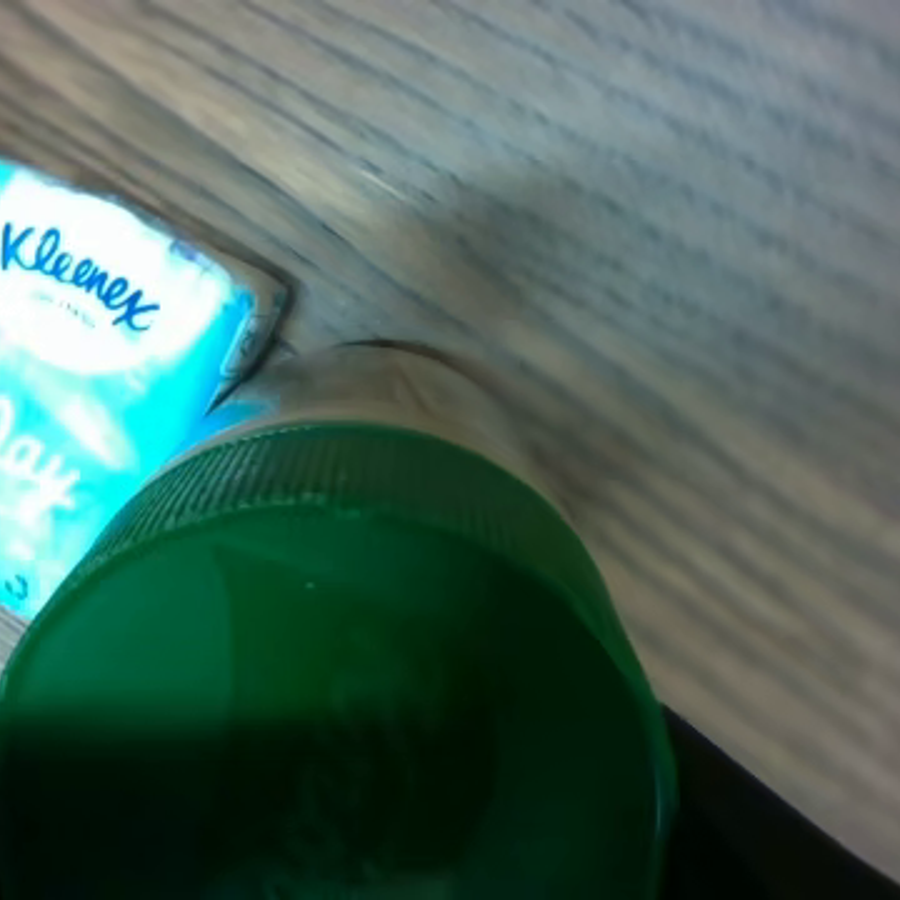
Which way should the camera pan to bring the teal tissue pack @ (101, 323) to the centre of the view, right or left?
left
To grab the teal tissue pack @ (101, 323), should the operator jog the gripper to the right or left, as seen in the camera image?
left
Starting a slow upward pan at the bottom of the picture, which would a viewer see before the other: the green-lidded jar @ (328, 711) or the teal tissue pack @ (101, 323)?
the green-lidded jar
